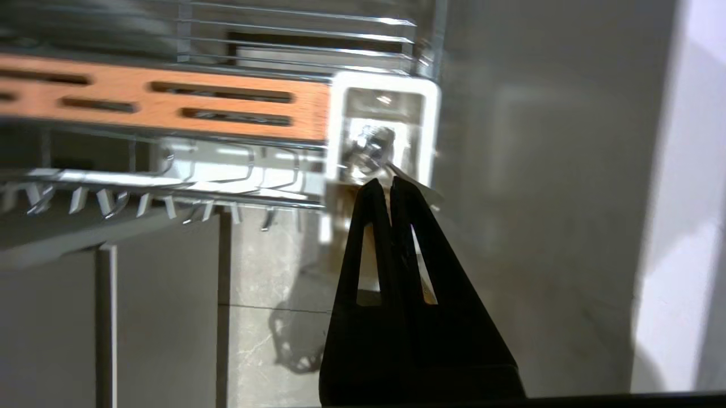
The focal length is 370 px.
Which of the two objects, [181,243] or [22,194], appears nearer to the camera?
[22,194]

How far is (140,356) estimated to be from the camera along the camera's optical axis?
1.781 ft

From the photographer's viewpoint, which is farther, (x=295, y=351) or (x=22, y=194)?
(x=295, y=351)

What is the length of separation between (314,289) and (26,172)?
0.589 metres

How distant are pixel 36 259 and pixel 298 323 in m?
0.587

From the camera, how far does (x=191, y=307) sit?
0.720 meters

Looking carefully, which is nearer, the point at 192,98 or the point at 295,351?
the point at 192,98

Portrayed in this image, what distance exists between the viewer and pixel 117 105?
32.0 centimetres

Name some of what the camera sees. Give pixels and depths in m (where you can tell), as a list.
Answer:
- caddy (431, 113)
- fork (372, 148)
- slotted wooden strip (170, 102): 0.322 m

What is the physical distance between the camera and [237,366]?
35.54 inches

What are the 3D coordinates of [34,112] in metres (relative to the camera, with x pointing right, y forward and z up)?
(-0.282, 0.319, 0.084)

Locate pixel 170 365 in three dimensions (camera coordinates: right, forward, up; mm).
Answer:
(-327, 634, -270)

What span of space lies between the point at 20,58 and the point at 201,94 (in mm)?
160

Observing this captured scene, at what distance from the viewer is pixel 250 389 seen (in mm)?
906

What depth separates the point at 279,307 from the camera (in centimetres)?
88.3

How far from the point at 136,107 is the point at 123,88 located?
19mm

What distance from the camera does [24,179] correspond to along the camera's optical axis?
1.293 feet

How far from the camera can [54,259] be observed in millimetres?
389
